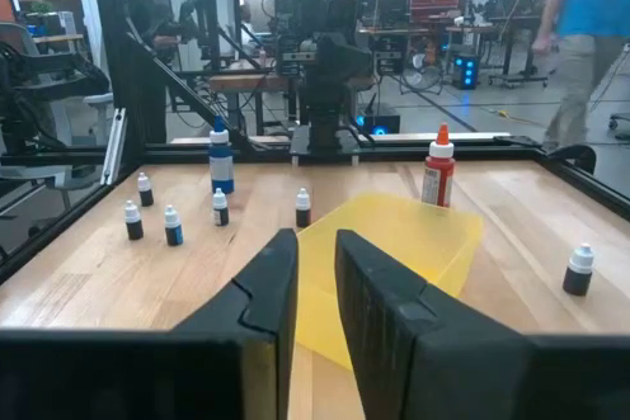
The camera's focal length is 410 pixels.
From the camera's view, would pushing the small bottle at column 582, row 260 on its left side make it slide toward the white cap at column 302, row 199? no
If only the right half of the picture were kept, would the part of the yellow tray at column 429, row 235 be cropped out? no
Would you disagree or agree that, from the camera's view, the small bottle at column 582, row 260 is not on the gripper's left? agree
